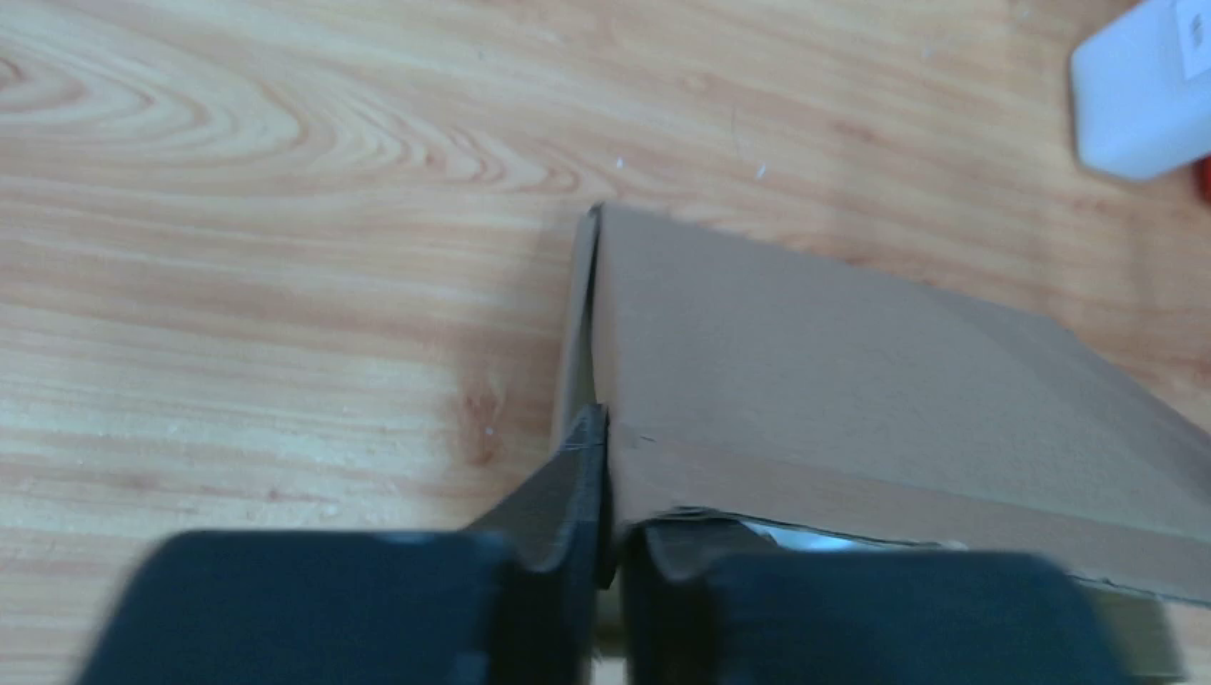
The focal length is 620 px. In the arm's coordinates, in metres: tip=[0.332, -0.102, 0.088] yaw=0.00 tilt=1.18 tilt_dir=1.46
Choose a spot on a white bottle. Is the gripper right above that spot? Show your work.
White bottle: at (1141, 64)
Where the gripper would land: (555, 452)
Gap right in the picture: about 0.272 m
Gap up in the picture: about 0.191 m
Picture right, in the arm's axes = (cos(yaw), sin(yaw)) = (cos(0.00), sin(0.00)) = (1.000, 0.000)
Picture up, in the arm's axes = (-sin(yaw), cos(yaw)) = (0.000, 1.000)
Move = gap right * picture right + gap up * picture up = 0.272 * (1.000, 0.000) + 0.191 * (0.000, 1.000) = (0.272, 0.191) m
Target = tip + move = (0.332, -0.102) + (0.272, 0.191) = (0.604, 0.089) m
Distance to move = sqrt(0.272^2 + 0.191^2) = 0.332 m
Lined up (within 0.02 m)? 0.332 >= 0.02, so no
